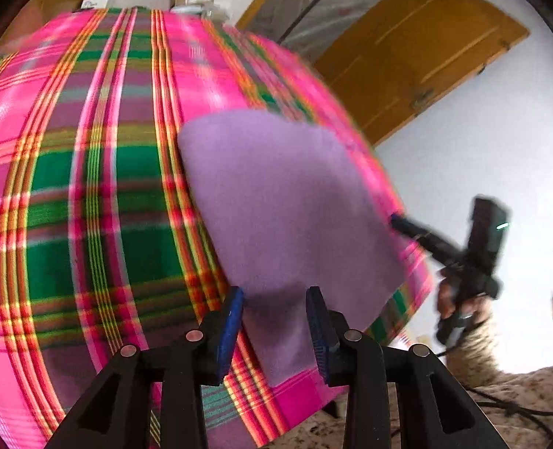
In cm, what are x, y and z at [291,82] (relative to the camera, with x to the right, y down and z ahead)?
(3.0, -28.9, 39.3)

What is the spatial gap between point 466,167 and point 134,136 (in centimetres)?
139.6

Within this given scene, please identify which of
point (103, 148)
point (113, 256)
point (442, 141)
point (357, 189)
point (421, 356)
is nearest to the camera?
point (421, 356)

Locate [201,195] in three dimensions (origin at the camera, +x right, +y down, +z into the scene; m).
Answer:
(-0.056, -0.022, 0.162)

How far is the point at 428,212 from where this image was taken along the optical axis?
1.118 meters

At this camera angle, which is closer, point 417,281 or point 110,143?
point 110,143

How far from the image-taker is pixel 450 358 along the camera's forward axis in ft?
0.696

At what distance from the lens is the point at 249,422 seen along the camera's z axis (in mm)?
110

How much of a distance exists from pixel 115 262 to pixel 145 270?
2.1cm

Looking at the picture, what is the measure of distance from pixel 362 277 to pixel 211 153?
18.0 centimetres

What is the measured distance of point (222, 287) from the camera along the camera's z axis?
14.8 cm

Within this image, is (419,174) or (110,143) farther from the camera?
(419,174)

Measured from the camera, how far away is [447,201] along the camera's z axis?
1.010 m

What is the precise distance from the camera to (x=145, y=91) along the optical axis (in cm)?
18.1

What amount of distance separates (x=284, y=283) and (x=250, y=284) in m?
0.026

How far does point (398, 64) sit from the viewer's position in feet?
3.188

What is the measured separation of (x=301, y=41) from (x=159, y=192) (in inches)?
75.51

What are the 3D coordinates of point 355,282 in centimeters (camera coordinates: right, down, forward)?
(7.4, 5.4, 19.9)

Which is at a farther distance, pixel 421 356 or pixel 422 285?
pixel 422 285

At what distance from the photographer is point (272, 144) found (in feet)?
0.701

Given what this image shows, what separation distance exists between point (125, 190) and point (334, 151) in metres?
0.245

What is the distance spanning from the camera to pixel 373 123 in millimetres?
1164

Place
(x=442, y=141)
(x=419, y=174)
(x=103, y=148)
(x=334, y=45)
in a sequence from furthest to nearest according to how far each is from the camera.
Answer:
(x=334, y=45)
(x=419, y=174)
(x=442, y=141)
(x=103, y=148)
